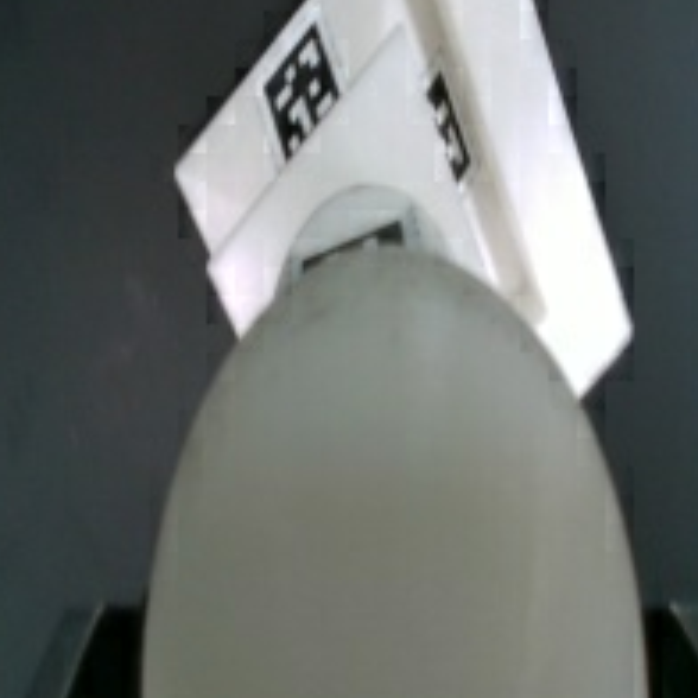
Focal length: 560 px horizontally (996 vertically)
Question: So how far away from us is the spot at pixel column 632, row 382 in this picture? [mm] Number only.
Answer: 215

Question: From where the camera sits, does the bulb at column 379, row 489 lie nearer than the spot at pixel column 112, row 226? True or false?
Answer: true

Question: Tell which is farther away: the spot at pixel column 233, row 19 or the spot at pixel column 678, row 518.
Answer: spot at pixel column 678, row 518

